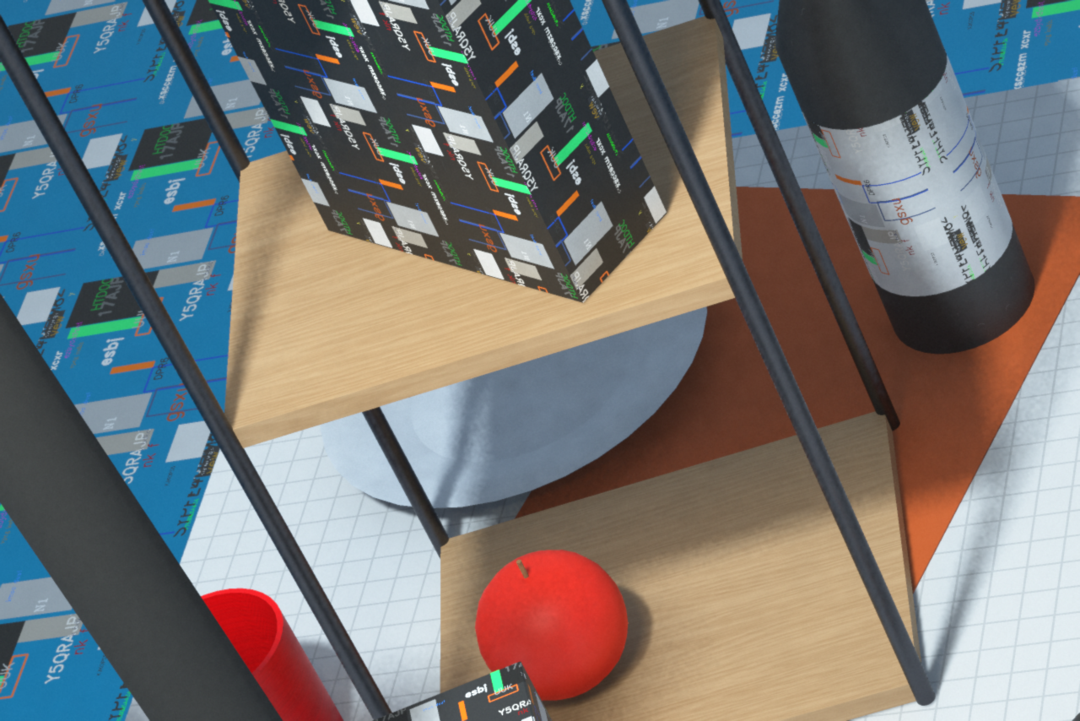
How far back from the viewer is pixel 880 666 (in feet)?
6.35

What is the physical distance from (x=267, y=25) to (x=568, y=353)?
1.484 ft

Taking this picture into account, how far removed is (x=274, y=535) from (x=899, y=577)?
0.32 meters

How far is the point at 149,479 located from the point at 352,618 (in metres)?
1.34

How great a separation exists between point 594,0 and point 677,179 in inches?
75.35

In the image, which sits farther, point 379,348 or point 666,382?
point 666,382

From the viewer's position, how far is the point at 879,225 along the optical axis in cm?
205.6

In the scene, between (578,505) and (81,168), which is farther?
(578,505)

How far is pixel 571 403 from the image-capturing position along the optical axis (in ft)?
7.15

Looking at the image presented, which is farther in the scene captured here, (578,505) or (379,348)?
(578,505)

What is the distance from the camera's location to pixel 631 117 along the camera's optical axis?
188.2cm

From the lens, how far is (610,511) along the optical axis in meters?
2.09

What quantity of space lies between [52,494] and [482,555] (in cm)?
61.3

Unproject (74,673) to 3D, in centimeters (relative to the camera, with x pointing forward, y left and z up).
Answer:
(329.0, 36.7, -24.7)

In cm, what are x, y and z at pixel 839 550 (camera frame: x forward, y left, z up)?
(200.6, -14.4, -9.1)

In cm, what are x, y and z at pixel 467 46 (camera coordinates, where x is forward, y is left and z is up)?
(170.9, 3.0, 12.8)

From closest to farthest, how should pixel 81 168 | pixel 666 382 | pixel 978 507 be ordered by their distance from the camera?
pixel 81 168 < pixel 978 507 < pixel 666 382

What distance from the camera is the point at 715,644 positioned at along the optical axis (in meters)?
1.99

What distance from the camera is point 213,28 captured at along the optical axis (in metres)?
3.94

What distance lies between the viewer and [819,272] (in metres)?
2.01

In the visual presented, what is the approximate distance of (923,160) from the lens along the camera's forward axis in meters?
2.03

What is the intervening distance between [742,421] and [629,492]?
0.239 feet

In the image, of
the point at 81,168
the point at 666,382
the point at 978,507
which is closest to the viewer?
the point at 81,168
